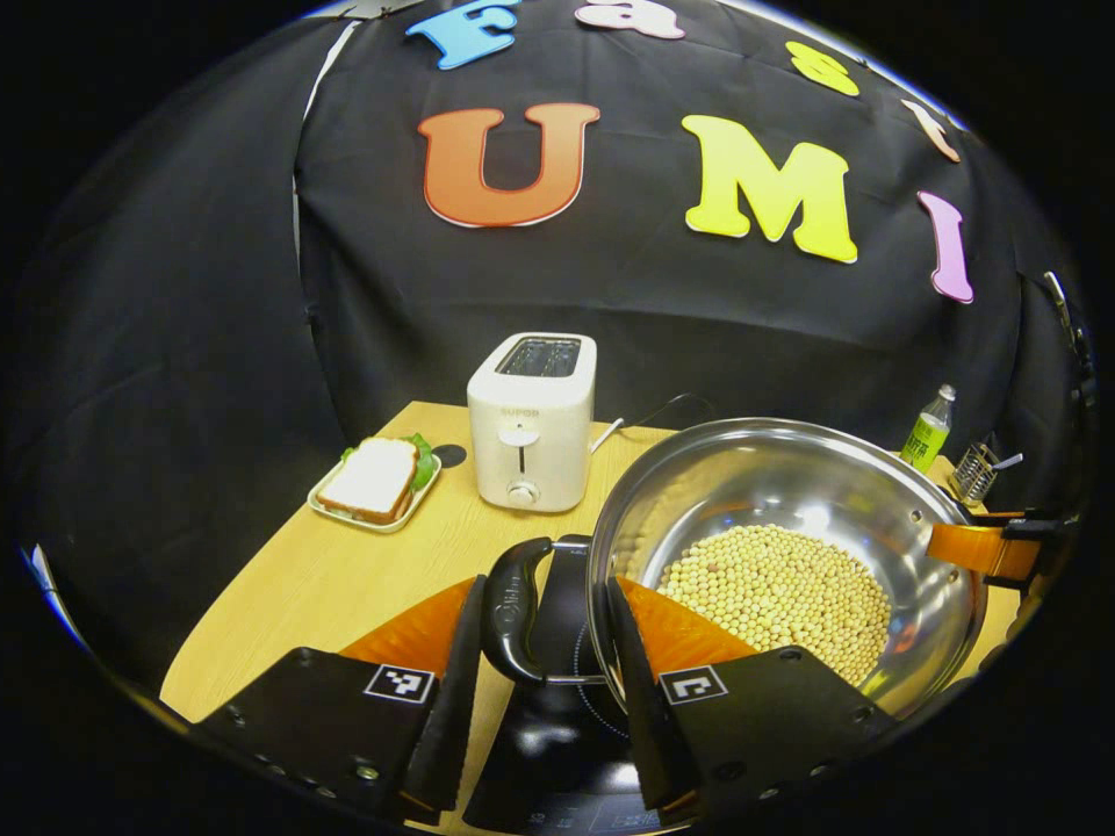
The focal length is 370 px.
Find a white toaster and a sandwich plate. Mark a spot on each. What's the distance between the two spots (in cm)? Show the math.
White toaster: pixel (532, 381), depth ≈ 34.3 cm
Sandwich plate: pixel (331, 512), depth ≈ 33.1 cm
Offset across the image ≈ 26.3 cm
Depth offset = 34.3 - 33.1 = 1.2 cm
Straight-line distance = sqrt(offset across the image^2 + depth offset^2) = sqrt(26.3^2 + 1.2^2) = 26.3 cm
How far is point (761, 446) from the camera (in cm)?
23.2
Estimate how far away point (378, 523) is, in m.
0.327
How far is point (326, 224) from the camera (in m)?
0.486
